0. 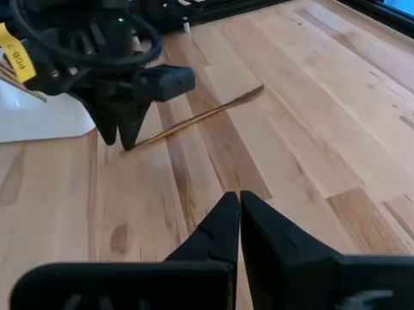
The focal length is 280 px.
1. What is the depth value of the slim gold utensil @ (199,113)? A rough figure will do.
Close to 38 centimeters.
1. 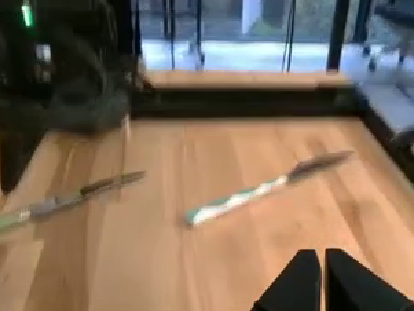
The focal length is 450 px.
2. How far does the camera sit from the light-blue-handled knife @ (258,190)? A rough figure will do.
Roughly 45 centimeters.
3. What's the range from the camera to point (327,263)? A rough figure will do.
Somewhere near 9 centimeters.
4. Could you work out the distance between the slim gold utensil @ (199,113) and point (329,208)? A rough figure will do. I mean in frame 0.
Roughly 21 centimeters.
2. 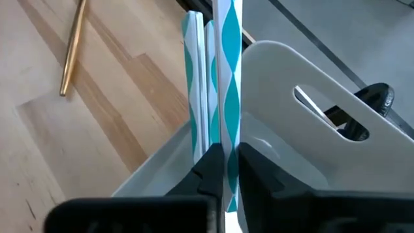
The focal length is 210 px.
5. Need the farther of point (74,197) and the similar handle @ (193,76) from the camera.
point (74,197)
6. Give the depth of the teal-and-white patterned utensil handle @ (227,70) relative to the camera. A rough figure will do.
9 centimeters.
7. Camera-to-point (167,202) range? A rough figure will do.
3 centimeters, roughly.
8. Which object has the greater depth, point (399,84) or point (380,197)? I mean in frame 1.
Point (399,84) is the more distant one.
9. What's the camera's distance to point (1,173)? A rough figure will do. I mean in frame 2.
About 15 centimeters from the camera.
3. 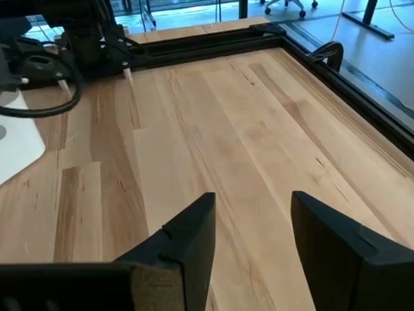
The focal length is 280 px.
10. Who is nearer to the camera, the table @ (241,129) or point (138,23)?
The table @ (241,129), by the look of it.
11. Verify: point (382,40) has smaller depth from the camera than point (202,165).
No
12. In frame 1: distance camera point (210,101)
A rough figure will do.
Its depth is about 62 centimeters.
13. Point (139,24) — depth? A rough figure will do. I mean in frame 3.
I'd say 289 centimeters.
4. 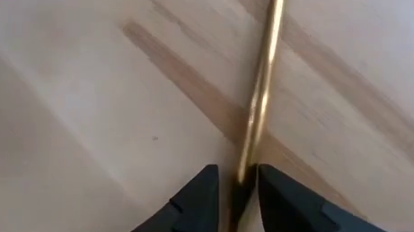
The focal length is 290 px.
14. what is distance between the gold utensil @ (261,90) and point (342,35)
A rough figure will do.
Estimated: 4 centimeters.
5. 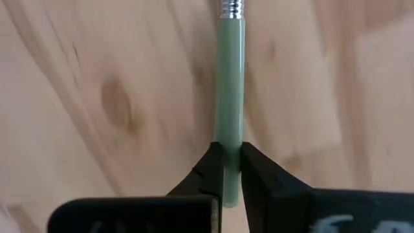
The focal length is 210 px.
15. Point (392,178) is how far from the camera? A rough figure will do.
Maybe 10 centimeters.
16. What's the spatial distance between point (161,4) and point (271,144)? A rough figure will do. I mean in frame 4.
Looks like 8 centimeters.
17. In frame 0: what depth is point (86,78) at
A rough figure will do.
I'd estimate 27 centimeters.
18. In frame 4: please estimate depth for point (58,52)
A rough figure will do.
About 13 centimeters from the camera.
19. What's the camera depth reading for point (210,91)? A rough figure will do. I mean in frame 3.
Maybe 46 centimeters.
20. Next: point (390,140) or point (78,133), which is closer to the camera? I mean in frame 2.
point (390,140)
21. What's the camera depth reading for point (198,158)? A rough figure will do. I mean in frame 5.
Approximately 10 centimeters.
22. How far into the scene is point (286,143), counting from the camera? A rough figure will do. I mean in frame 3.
That's 36 centimeters.
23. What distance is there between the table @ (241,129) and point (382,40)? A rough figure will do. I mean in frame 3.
Looks like 301 centimeters.
